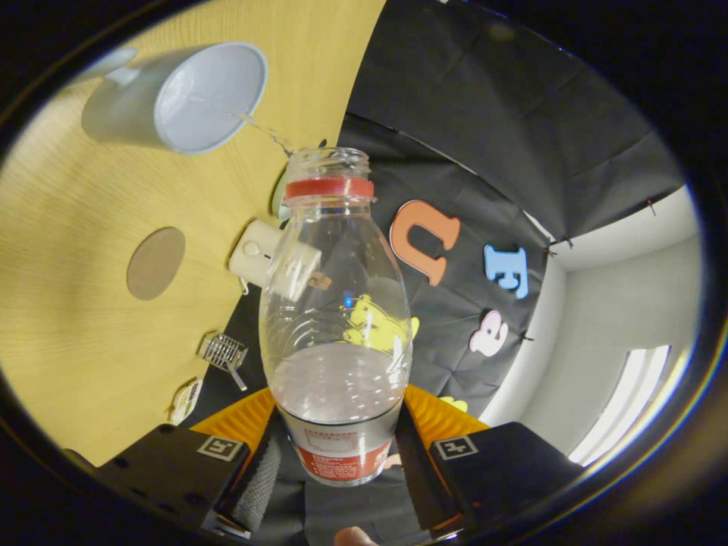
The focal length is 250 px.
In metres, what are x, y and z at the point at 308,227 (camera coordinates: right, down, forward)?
(-0.020, -0.019, 0.088)

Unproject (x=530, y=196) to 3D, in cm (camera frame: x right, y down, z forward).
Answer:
(88.3, -46.1, 103.2)

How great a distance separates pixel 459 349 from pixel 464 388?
269mm

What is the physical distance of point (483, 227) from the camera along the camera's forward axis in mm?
1098

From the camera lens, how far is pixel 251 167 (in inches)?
12.27

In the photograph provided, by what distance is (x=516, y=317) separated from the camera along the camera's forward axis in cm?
118.7

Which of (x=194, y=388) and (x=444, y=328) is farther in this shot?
(x=444, y=328)

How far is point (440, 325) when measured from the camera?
989 millimetres

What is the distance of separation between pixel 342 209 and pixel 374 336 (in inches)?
2.12

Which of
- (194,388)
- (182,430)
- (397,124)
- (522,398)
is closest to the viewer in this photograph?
(182,430)

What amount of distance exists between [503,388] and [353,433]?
169.9 centimetres

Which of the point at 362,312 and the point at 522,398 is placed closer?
the point at 362,312

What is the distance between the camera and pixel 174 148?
7.2 centimetres

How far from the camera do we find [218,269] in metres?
0.399

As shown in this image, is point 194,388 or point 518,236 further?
point 518,236

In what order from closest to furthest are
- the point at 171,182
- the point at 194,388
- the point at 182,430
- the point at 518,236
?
the point at 182,430 < the point at 171,182 < the point at 194,388 < the point at 518,236

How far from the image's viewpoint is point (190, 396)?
0.428 metres

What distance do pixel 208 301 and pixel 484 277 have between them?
1108 mm

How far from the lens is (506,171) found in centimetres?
95.3

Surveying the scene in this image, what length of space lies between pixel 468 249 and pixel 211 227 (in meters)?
1.025

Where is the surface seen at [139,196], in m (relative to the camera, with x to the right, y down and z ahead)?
(-0.194, -0.082, 0.142)

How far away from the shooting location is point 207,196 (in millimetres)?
253

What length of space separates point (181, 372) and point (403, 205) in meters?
0.956
